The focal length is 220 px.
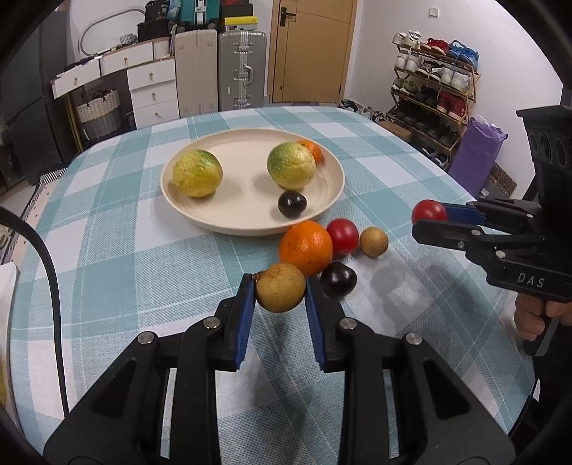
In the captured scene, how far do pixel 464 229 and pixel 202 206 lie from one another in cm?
24.7

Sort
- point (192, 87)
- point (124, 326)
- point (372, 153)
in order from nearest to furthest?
point (124, 326)
point (372, 153)
point (192, 87)

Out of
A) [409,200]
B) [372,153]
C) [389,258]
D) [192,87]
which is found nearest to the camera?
[389,258]

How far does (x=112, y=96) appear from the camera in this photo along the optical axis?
1133mm

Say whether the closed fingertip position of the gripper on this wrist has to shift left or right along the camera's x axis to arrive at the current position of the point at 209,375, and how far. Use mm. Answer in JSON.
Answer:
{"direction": "left", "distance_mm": 21}

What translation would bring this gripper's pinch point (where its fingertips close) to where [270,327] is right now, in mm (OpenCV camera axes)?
(-7, 45, 26)

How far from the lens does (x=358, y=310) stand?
158mm

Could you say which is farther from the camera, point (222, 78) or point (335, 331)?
point (222, 78)

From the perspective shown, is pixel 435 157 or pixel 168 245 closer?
pixel 168 245

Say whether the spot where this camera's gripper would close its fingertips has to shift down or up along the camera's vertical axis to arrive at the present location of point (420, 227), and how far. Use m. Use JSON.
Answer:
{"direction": "up", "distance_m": 0.032}

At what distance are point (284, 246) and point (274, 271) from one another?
6.6 centimetres

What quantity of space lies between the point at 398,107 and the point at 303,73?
3.640 ft

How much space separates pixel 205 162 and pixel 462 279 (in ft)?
1.04

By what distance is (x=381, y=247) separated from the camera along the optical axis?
0.627ft

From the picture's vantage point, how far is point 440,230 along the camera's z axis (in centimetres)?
11.6

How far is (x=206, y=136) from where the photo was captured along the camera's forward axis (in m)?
0.30

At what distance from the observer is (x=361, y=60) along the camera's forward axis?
1.96 m

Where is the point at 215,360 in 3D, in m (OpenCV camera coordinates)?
(-0.023, 0.048, 0.064)

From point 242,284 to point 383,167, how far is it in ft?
1.07

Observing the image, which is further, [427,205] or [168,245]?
[168,245]

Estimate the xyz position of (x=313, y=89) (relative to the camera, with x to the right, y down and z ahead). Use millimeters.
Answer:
(399, -1593, 2242)

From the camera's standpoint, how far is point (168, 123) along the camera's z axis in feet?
1.39

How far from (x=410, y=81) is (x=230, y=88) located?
1.60 metres

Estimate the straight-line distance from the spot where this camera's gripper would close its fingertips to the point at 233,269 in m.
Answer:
0.08

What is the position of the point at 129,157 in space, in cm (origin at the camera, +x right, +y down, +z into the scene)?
(-27.0, -12.0, 31.2)

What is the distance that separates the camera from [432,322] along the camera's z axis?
0.15m

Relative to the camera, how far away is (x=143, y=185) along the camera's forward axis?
26.2cm
